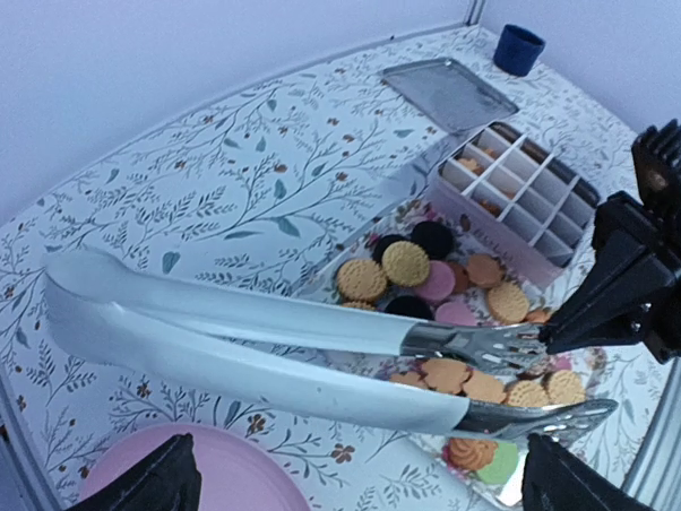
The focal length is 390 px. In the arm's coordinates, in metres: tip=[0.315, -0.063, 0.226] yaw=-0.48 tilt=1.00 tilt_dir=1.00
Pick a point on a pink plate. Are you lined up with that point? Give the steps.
Pink plate: at (252, 502)
Where the gripper would land if lowered vertically: (319, 473)
Gap right in the image ≈ -0.053 m
Gap up in the image ≈ -0.029 m
Image right, in the arm's axes = (cos(yaw), sin(yaw)) = (cos(-0.48), sin(-0.48)) = (0.887, -0.462)
Image up, in the arm's axes = (-sin(yaw), cos(yaw)) = (0.462, 0.887)
Move = gap right × image right + gap up × image up = -0.053 × (0.887, -0.462) + (-0.029) × (0.462, 0.887) = (-0.060, -0.001) m
Target = tip + move = (0.315, -0.063) + (-0.060, -0.001) = (0.255, -0.064) m
Distance to move = √((-0.060)² + (-0.001)²) = 0.060 m
Lined up (within 0.02 m)? 0.060 ≥ 0.02, so no
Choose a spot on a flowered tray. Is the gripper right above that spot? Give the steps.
Flowered tray: at (586, 362)
Where the gripper would land if lowered vertically: (319, 473)
Gap right in the image ≈ 0.283 m
Gap up in the image ≈ 0.097 m
Image right, in the arm's axes = (cos(yaw), sin(yaw)) = (cos(-0.48), sin(-0.48)) = (0.887, -0.462)
Image up, in the arm's axes = (-sin(yaw), cos(yaw)) = (0.462, 0.887)
Move = gap right × image right + gap up × image up = 0.283 × (0.887, -0.462) + 0.097 × (0.462, 0.887) = (0.296, -0.045) m
Target = tip + move = (0.315, -0.063) + (0.296, -0.045) = (0.611, -0.108) m
Distance to move = √(0.296² + (-0.045)²) = 0.299 m
Lined up (within 0.02 m)? 0.299 ≥ 0.02, so no
